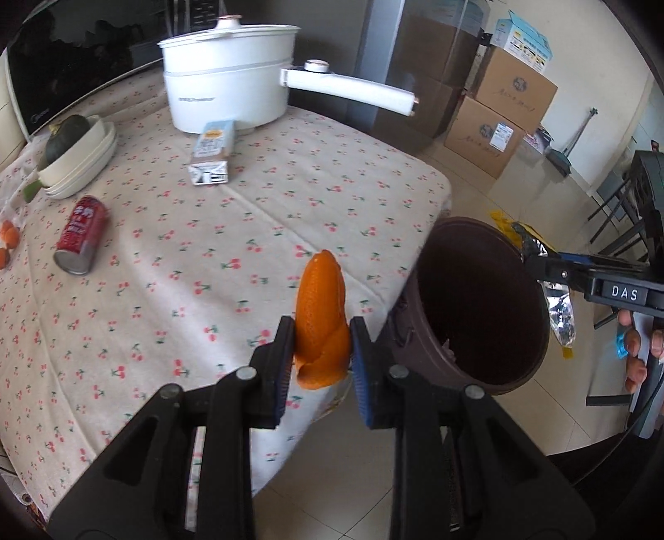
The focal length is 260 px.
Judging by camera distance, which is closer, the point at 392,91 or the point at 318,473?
the point at 392,91

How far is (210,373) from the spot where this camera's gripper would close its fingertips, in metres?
0.11

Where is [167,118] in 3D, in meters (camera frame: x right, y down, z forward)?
(-0.310, -0.288, 0.386)

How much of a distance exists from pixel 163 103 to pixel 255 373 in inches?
23.58

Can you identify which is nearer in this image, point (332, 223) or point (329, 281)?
point (329, 281)

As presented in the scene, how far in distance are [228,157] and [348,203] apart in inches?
5.92

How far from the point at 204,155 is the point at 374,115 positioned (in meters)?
0.38

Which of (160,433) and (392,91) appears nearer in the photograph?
(160,433)

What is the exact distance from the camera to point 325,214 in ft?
0.88

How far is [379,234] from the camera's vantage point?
0.26 meters

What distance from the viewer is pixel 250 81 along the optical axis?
0.947 feet

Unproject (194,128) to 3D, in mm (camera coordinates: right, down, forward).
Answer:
(-200, -208, 327)

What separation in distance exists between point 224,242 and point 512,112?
1218mm

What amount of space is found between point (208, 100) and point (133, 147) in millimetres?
175

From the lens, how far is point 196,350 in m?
0.18

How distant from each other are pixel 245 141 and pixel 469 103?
1034 millimetres

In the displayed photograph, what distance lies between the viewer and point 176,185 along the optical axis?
0.28 metres

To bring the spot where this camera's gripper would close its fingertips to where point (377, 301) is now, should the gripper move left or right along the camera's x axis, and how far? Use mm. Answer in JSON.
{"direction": "right", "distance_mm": 49}

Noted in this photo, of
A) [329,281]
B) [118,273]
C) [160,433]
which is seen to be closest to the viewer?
[160,433]

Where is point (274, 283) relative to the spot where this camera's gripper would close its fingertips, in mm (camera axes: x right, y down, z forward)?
(-40, -16, 84)

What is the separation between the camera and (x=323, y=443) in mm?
394

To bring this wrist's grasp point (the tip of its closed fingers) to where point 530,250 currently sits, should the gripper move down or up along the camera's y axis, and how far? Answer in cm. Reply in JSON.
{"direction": "up", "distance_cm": 4.3}

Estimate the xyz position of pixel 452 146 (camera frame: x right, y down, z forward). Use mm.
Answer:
(631, -552, 1018)

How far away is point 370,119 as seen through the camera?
489mm

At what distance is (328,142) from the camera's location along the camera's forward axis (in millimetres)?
365

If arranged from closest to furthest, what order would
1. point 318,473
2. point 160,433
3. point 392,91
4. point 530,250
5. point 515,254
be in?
point 160,433, point 530,250, point 392,91, point 515,254, point 318,473

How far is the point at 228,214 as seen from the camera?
25.7 cm
